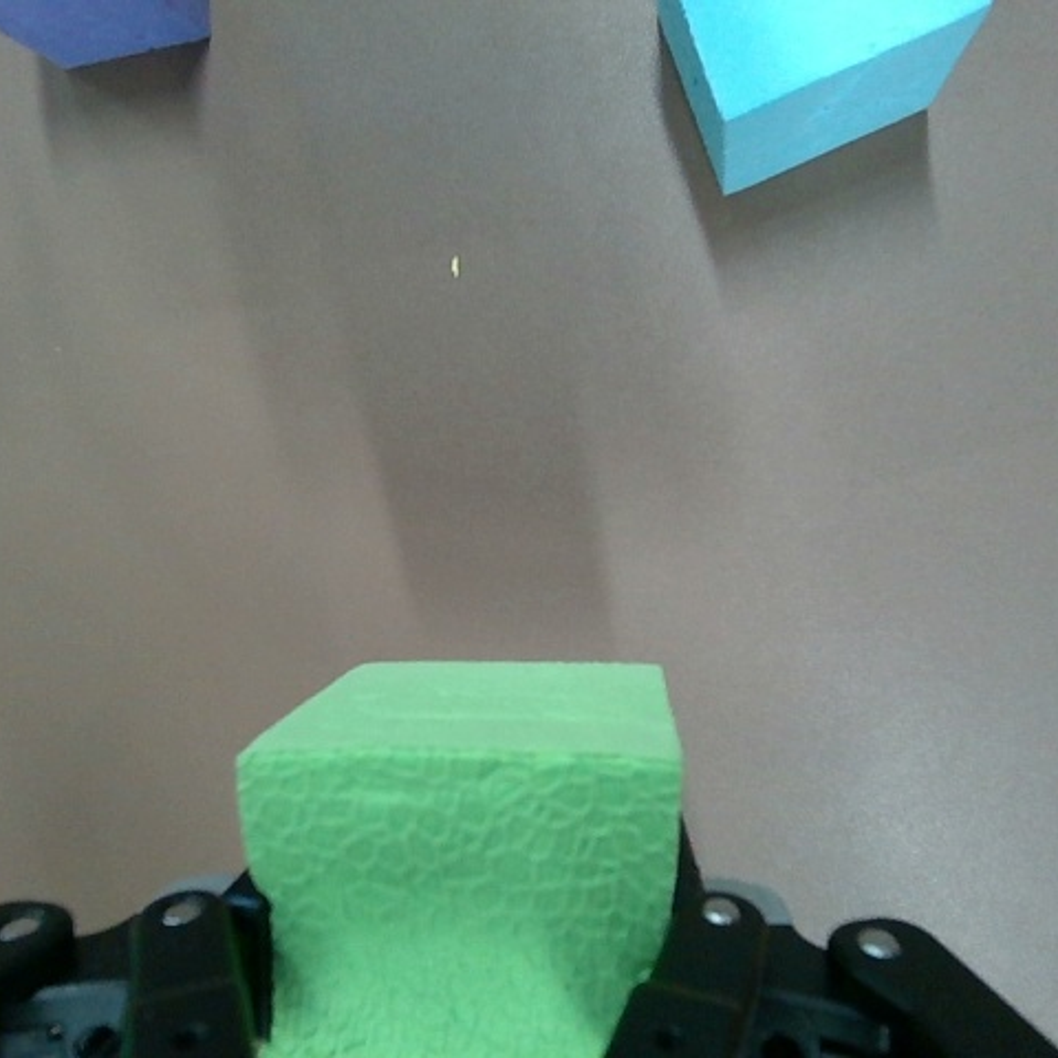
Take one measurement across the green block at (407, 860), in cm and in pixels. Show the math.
Real span ≈ 5.8 cm
Edge pixels: (247, 860), (675, 860)
Span in the image = 675 − 247 = 428 px
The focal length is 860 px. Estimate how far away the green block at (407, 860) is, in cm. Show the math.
Distance = focal length × real span ÷ span in the image = 860 × 5.8 ÷ 428 = 11.7 cm
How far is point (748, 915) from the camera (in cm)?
11.5
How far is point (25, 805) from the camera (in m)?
0.33
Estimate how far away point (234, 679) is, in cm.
30.3
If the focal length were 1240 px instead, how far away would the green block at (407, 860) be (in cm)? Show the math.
Distance = focal length × real span ÷ span in the image = 1240 × 5.8 ÷ 428 = 16.8 cm
